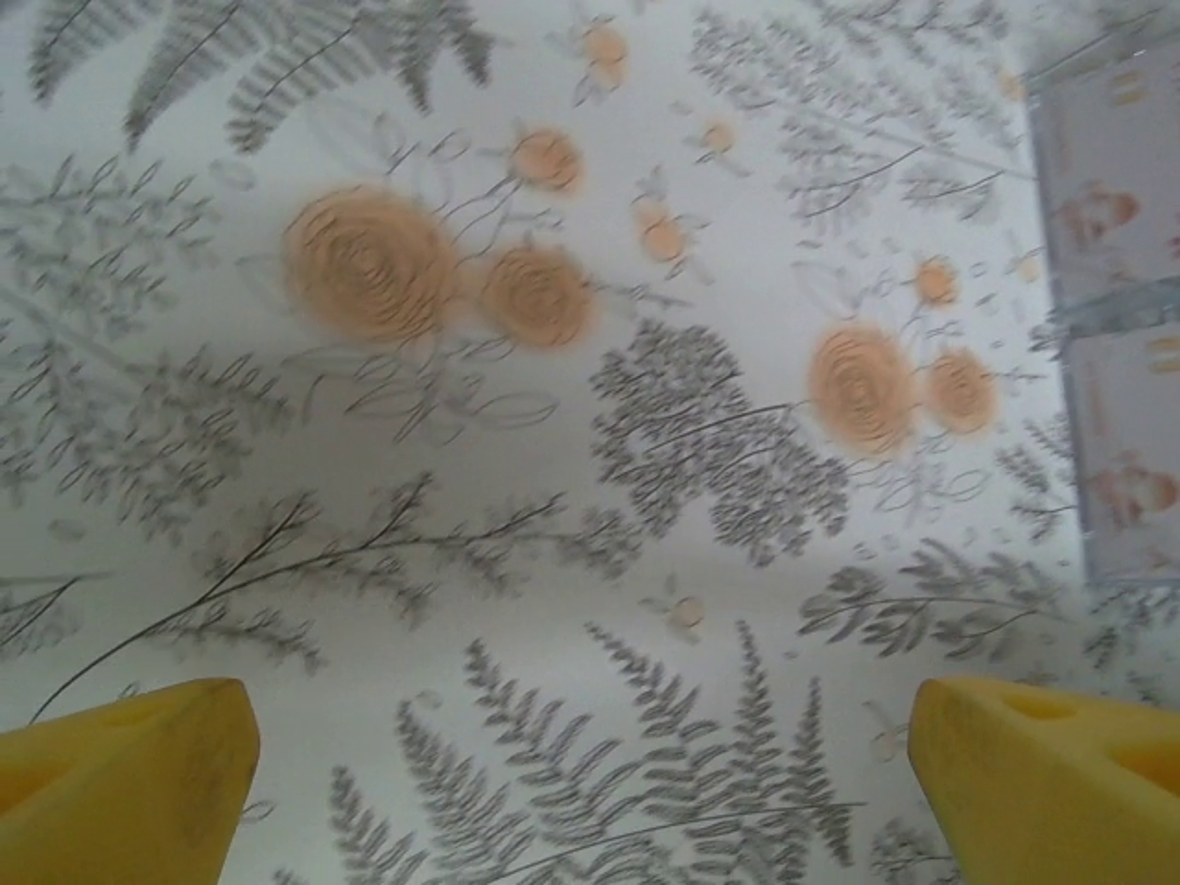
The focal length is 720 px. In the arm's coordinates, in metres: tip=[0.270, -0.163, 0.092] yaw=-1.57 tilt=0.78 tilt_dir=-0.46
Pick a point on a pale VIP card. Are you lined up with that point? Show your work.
Pale VIP card: pixel (1129, 369)
Spot straight below the gripper: (471, 666)
Error right in the picture ≈ 0.223 m
Error up in the picture ≈ 0.091 m
Picture right, in the arm's axes = (cos(yaw), sin(yaw)) = (cos(-1.57), sin(-1.57)) = (0.001, -1.000)
Picture up, in the arm's axes = (-sin(yaw), cos(yaw)) = (1.000, 0.001)
Move = error right × picture right + error up × picture up = 0.223 × (0.001, -1.000) + 0.091 × (1.000, 0.001) = (0.091, -0.223) m
New position = tip + move = (0.270, -0.163) + (0.091, -0.223) = (0.361, -0.386) m
Length of the move = √(0.091² + (-0.223)²) = 0.241 m
Lined up (within 0.02 m)? 0.241 ≥ 0.02, so no
